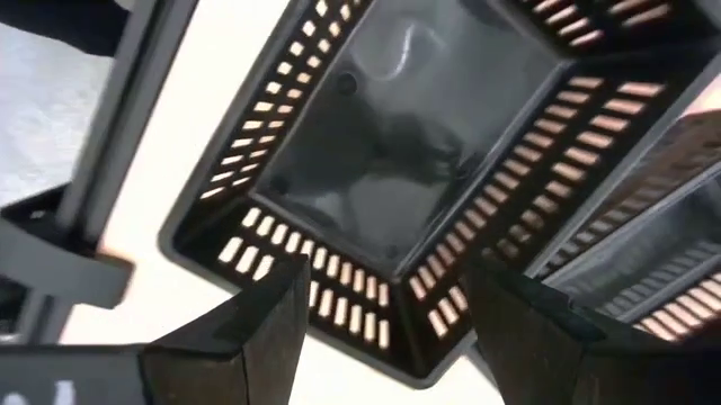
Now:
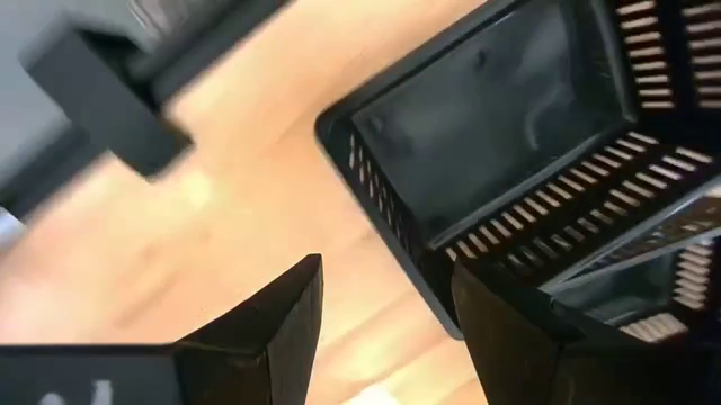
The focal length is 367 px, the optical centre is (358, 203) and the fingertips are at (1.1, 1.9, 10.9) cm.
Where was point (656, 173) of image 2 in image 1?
[600, 128]
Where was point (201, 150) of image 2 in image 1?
[141, 266]
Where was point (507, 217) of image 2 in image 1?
[450, 240]
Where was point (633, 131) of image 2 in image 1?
[574, 75]
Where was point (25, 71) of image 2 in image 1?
out of view
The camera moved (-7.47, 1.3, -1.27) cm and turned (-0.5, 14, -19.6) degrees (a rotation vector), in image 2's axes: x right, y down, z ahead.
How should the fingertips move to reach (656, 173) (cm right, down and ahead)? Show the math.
Same point in image 1: (600, 128)
Lens distortion: small
Without the rotation = (600, 128) rotated by (0.5, -14, 19.6) degrees = (498, 195)
Parallax in x = 498 - 656 = -158 px
Pixels from centre = 498 - 358 = 140 px
Depth = (focal length × move right - pixels from centre × move ahead) / parallax = (367 × (-7.47) - 140 × (-1.27)) / (-158) = (-2741.49 - (-177.8)) / (-158) = -2563.69 / (-158) = 16.2 cm
Right of the camera ≈ 13.4 cm
Down from the camera ≈ -1.3 cm
From the fingertips = (right, down, depth) - fingertips = (13.4, -1.3, 16.2) - (1.1, 1.9, 10.9) = (12.3, -3.2, 5.3) cm
Between the fingers? no
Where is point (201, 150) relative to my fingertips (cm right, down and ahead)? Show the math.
Same point in image 1: (141, 266)
Lens distortion: small
Without the rotation = (141, 266) rotated by (0.5, -14, 19.6) degrees = (-13, 166)
Parallax in x = -13 - 201 = -214 px
Pixels from centre = -13 - 358 = -371 px
Depth = (focal length × move right - pixels from centre × move ahead) / parallax = (367 × (-7.47) - (-371) × (-1.27)) / (-214) = (-2741.49 - 471.17) / (-214) = -3212.66 / (-214) = 15.0 cm
Right of the camera = (x - centre x) × depth / focal length = (201 - 358) × 15.0 / 367 = -6.4 cm
Down from the camera = (y - centre y) × depth / focal length = (150 - 203) × 15.0 / 367 = -2.2 cm
From the fingertips = (right, down, depth) - fingertips = (-6.4, -2.2, 15.0) - (1.1, 1.9, 10.9) = (-7.5, -4.1, 4.1) cm
Between the fingers? no
